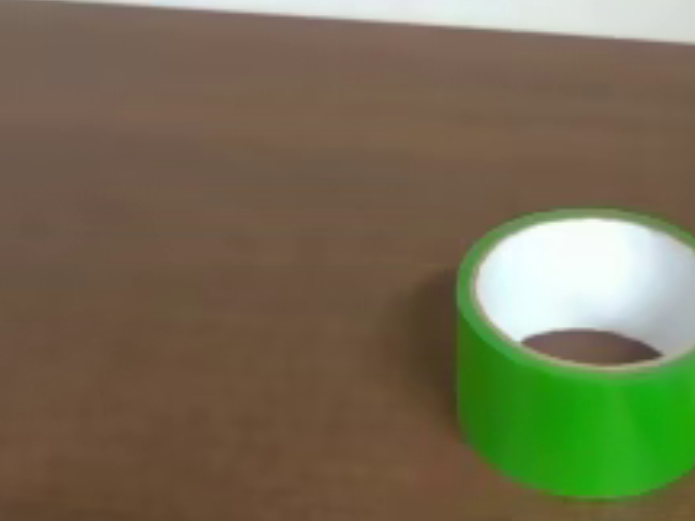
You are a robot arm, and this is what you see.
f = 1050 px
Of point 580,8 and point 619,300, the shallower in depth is point 619,300.
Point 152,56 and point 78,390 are 26 cm apart.
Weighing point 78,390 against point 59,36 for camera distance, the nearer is point 78,390.
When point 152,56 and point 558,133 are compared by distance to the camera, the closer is point 558,133.
